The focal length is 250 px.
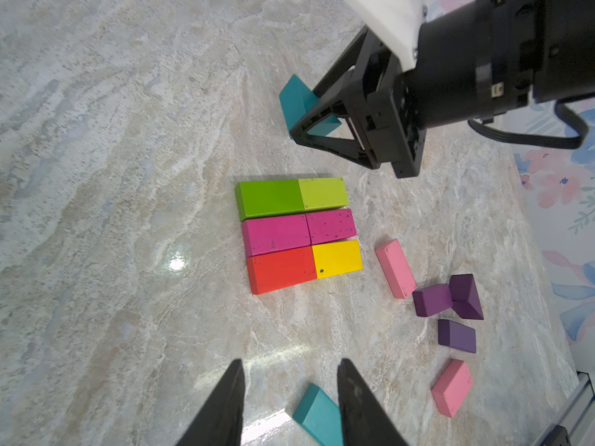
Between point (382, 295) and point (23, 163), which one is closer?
point (23, 163)

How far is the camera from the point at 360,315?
0.874 feet

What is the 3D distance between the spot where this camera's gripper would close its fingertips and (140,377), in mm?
129

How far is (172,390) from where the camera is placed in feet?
0.553

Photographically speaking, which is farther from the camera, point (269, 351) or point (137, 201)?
point (269, 351)

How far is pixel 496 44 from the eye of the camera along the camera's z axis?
0.126 metres

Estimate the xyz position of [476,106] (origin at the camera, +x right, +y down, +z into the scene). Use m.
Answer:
(0.100, -0.061, 0.143)

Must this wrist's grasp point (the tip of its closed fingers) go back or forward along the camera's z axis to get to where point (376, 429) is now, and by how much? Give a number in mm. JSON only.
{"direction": "back", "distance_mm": 33}

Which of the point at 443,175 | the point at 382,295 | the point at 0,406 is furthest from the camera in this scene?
the point at 443,175

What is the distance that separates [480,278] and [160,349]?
45.5 centimetres

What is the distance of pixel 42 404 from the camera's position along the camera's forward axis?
0.136 meters

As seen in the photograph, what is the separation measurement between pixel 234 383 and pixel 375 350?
0.229 m

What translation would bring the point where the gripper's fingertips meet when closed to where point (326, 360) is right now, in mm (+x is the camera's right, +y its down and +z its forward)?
(29, 69, 139)

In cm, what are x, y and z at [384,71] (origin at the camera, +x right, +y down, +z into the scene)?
(5.2, -8.4, 15.1)

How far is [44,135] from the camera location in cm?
16.3

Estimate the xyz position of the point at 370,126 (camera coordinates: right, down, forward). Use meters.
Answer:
(0.045, -0.056, 0.158)

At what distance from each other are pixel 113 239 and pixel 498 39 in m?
0.248

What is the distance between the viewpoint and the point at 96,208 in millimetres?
169

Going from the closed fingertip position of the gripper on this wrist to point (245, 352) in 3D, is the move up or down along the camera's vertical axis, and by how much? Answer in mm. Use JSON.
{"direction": "down", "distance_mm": 46}

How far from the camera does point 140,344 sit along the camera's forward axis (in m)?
0.165

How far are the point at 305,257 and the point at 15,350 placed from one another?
0.194 m

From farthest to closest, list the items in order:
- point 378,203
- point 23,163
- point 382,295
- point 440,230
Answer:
point 440,230 > point 378,203 > point 382,295 > point 23,163

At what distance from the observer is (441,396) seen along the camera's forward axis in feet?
0.937

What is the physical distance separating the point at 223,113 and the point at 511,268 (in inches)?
21.54

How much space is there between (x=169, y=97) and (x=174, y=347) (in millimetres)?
188

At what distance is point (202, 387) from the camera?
0.178 meters

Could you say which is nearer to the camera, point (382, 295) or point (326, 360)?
point (326, 360)
